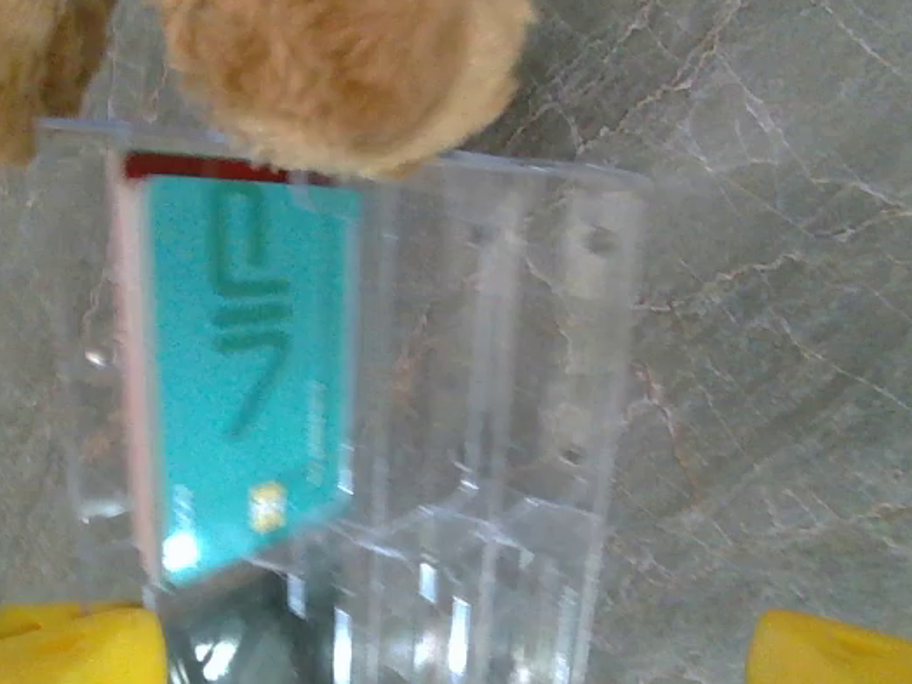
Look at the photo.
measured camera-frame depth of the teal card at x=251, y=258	0.136 m.
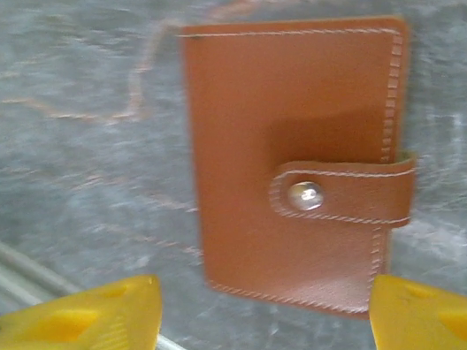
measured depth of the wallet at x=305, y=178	0.108 m.
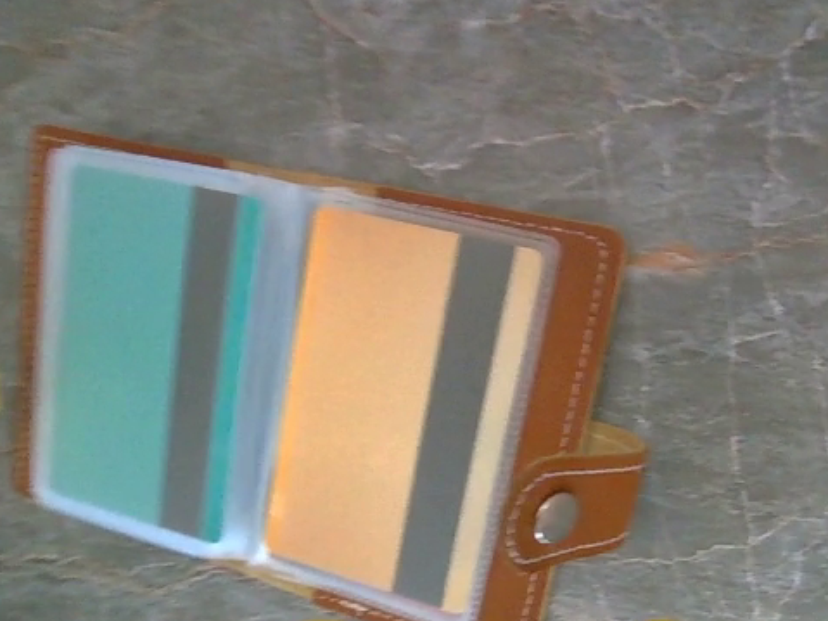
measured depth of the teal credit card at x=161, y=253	0.163 m.
